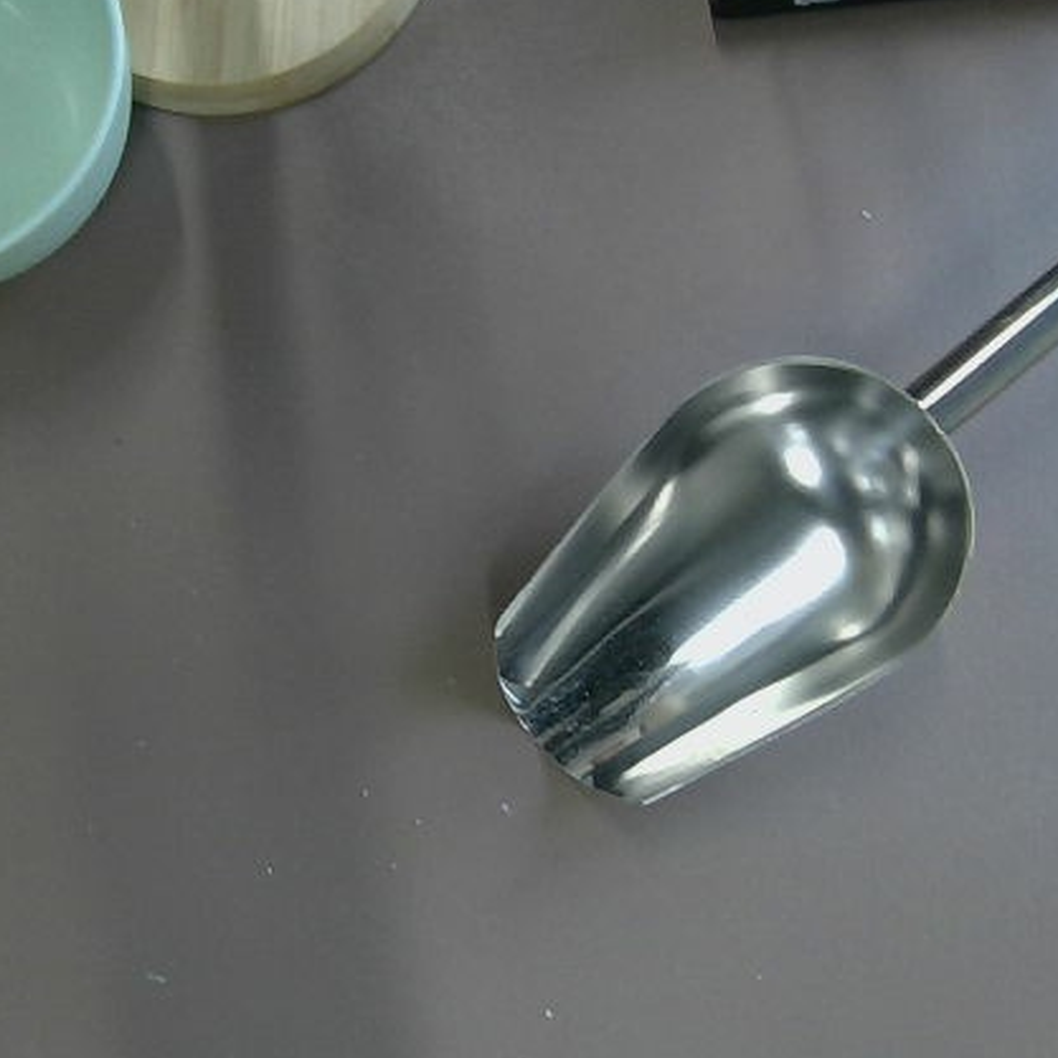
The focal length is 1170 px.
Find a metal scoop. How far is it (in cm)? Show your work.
Pixel: (777, 546)
Endpoints: (770, 363), (958, 578)
Size in the image = sqrt((958 - 770)^2 + (578 - 363)^2) = 286 px
Real size ≈ 8.0 cm
Depth = focal length * real size / size in the image = 1170 * 8.0 / 286 = 32.7 cm
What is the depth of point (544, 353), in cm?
38.0
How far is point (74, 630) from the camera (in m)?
0.37
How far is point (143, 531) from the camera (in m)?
0.37
